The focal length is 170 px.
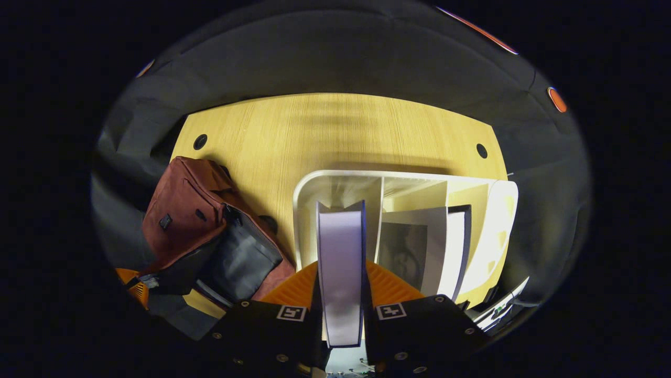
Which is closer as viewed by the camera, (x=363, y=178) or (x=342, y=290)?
(x=342, y=290)

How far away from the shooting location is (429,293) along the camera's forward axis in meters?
0.108

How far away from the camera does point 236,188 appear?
0.329m

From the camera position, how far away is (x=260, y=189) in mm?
342

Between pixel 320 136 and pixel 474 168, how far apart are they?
450 millimetres

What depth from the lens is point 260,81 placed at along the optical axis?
27.0 centimetres

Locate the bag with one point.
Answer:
(181, 207)

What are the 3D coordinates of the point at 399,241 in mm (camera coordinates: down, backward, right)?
(67, -187, 77)

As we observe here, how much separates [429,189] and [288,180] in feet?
0.892

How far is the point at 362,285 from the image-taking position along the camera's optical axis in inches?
4.24

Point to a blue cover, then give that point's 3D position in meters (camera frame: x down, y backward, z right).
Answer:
(341, 247), at (0.044, -0.117, 0.003)

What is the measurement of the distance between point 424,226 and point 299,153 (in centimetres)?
30.4

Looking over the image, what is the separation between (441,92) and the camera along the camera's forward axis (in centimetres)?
27.6

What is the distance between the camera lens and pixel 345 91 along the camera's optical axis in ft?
1.205

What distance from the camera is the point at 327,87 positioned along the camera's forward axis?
1.120ft

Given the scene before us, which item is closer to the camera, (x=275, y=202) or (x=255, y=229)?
(x=255, y=229)

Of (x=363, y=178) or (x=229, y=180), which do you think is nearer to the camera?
(x=363, y=178)

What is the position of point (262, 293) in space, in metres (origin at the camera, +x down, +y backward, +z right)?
(0.252, -0.285, -0.163)

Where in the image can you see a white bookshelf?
(309,194)

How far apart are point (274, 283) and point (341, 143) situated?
0.377 meters
